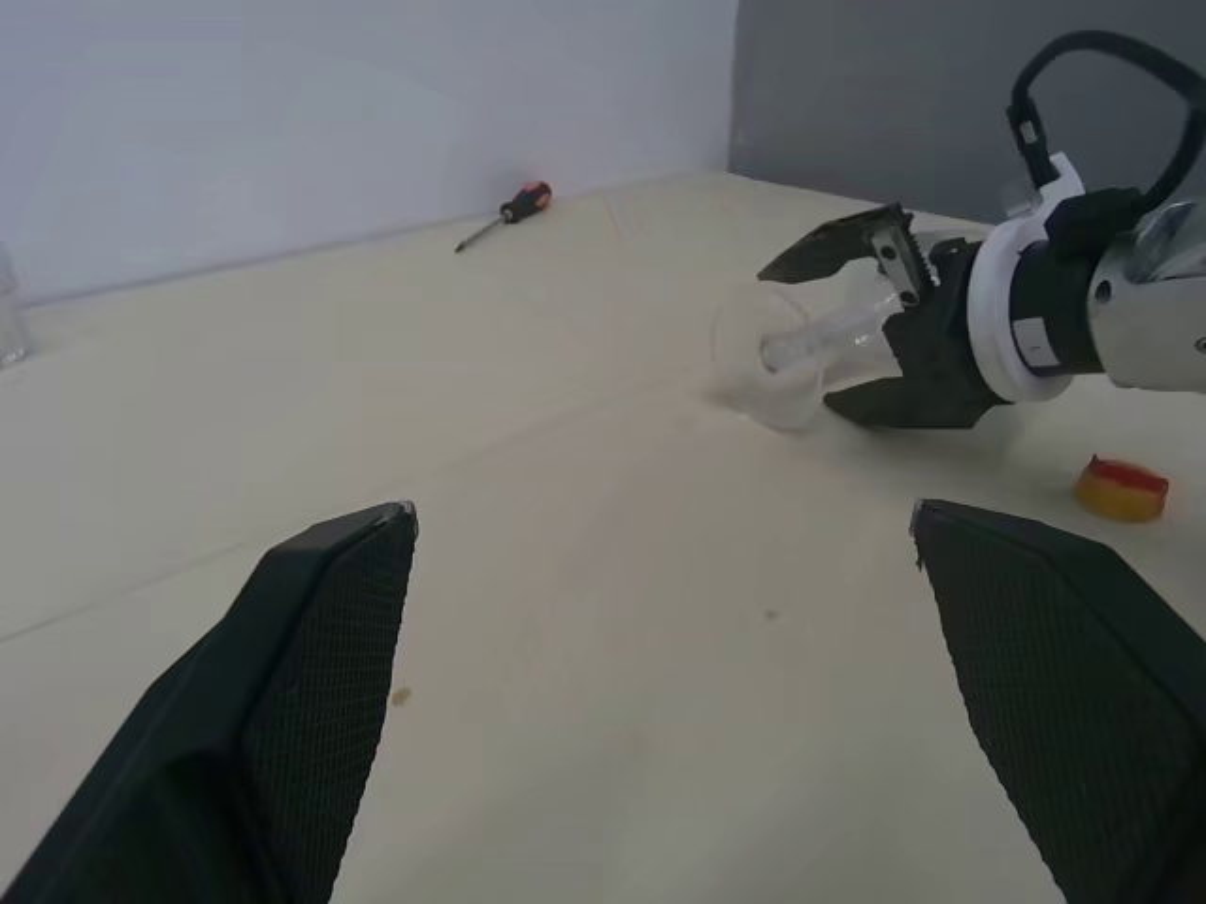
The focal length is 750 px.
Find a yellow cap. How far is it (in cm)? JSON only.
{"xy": [1120, 490], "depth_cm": 28.9}
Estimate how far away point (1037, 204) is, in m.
0.273
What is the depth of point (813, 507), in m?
0.303
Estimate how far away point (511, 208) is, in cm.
66.3
